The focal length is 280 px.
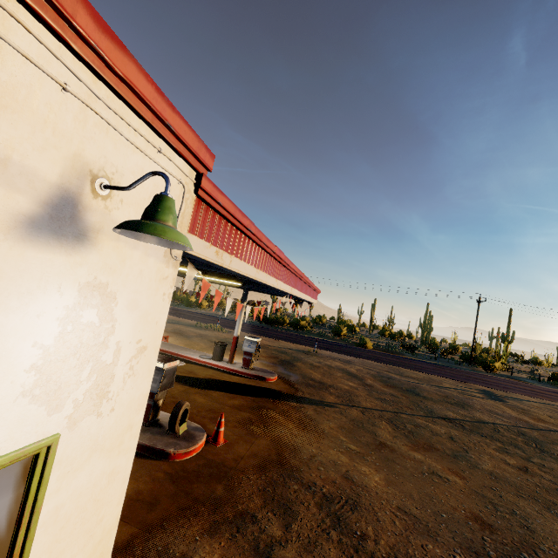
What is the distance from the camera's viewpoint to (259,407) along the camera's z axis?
9.66 m

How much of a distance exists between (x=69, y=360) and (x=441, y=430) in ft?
41.5

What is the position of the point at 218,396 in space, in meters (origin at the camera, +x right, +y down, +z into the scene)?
(-2.15, 4.16, 9.89)

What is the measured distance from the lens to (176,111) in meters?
2.28

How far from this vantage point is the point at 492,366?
28984mm

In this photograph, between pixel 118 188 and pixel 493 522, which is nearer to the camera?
pixel 118 188

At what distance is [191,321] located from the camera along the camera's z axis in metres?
26.1

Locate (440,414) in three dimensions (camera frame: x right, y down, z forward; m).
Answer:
(7.22, 6.06, 12.46)

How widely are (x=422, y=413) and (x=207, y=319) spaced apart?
22295mm

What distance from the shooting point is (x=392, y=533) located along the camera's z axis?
5.05 metres

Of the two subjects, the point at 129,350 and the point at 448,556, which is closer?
the point at 129,350

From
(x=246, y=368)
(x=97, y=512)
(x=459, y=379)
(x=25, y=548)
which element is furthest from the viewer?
(x=459, y=379)

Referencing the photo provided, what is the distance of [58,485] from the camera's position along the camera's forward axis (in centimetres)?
194

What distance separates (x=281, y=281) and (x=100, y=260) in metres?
5.30

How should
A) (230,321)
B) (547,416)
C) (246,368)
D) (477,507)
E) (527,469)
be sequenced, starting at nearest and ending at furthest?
(477,507), (527,469), (246,368), (547,416), (230,321)

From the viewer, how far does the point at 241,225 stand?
3.98 m

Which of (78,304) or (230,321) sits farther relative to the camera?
(230,321)

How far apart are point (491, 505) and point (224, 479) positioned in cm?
624

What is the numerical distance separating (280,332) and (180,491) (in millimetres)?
25460

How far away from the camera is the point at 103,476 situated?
233cm

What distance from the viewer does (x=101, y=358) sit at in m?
2.10

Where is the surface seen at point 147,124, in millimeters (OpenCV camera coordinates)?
(-987, -1164, 2098)

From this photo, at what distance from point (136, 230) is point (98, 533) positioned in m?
2.72
